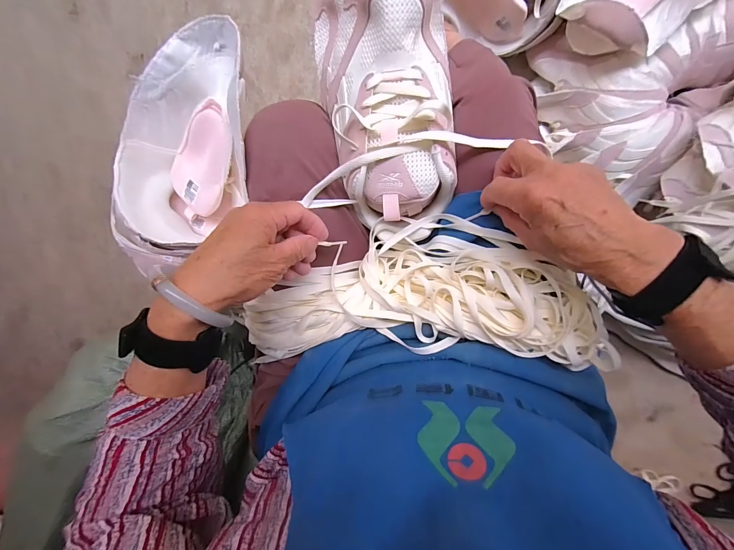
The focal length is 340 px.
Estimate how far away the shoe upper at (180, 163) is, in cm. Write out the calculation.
Edge pixels: (172, 36), (182, 263)
True span ≈ 25.4 cm
Apparent span = sqrt((182 - 172)^2 + (263 - 36)^2) = 227 px
Depth = focal length * true span / apparent span = 340 * 25.4 / 227 = 38.0 cm
